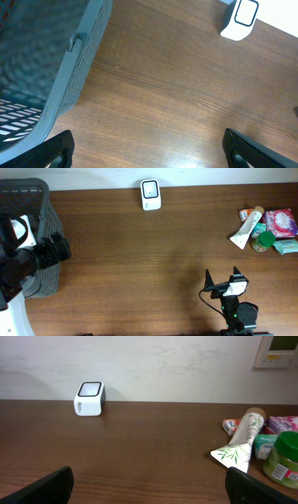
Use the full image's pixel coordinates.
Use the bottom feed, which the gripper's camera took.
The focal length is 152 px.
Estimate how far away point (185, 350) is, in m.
0.539
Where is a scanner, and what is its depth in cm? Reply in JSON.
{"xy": [89, 398], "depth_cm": 50.7}
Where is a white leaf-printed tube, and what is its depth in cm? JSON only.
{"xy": [239, 442], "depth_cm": 34.7}
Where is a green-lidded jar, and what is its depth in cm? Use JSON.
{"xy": [283, 460], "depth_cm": 26.0}
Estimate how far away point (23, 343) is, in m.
0.562
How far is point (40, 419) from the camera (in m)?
0.509
